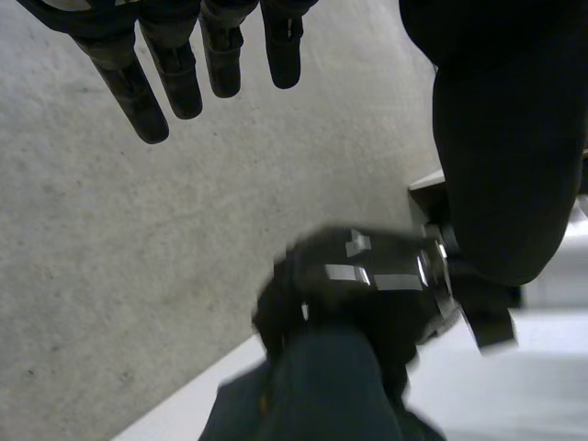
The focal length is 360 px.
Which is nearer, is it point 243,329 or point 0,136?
point 0,136

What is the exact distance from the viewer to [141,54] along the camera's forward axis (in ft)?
2.387

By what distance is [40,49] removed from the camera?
589mm

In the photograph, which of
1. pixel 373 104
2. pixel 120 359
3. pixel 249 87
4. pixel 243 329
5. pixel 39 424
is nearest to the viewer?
pixel 39 424

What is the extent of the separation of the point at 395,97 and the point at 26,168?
164.3 centimetres

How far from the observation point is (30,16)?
0.588m

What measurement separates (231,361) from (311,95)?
87.5cm

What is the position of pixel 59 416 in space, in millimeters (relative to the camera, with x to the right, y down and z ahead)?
(-338, 277, 513)

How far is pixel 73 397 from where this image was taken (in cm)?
53.1

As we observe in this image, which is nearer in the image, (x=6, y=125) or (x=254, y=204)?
(x=6, y=125)

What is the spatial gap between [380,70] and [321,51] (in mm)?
528

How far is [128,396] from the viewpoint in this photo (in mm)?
589

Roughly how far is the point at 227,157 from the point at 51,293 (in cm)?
46.4

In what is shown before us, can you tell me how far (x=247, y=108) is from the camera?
3.105ft

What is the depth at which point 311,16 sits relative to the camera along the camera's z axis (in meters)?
1.306

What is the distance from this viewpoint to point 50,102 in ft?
1.916

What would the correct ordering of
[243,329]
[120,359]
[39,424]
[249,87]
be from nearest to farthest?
[39,424]
[120,359]
[243,329]
[249,87]

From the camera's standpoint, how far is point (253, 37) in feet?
3.348

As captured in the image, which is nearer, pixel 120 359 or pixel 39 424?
pixel 39 424

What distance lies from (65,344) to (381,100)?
60.02 inches

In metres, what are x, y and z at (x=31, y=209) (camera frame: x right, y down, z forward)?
(-0.395, -0.021, 0.536)

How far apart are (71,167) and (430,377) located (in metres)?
0.624

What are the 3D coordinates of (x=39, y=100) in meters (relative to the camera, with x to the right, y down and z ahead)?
(-0.409, -0.197, 0.572)
